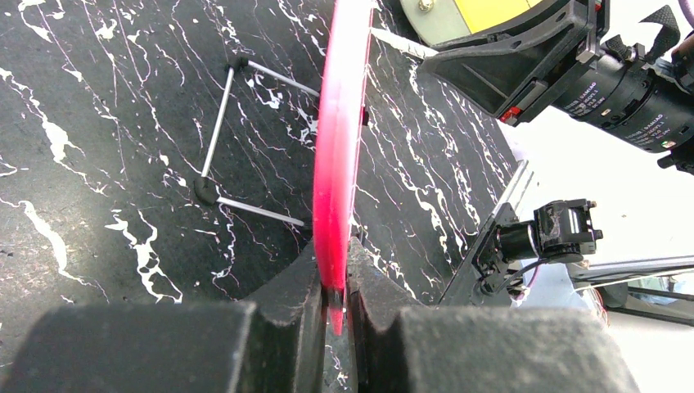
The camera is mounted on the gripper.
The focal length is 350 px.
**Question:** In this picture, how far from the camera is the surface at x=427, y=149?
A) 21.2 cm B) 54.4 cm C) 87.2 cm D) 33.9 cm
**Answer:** B)

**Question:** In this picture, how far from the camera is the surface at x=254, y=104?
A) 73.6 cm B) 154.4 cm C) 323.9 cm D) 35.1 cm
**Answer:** D)

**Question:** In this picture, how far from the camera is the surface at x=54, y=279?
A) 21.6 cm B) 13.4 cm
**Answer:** A)

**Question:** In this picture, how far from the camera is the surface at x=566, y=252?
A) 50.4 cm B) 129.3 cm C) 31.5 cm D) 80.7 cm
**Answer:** A)

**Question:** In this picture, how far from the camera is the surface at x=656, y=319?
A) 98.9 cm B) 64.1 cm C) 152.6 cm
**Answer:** C)

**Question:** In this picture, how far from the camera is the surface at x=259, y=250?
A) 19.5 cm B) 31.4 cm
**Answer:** B)

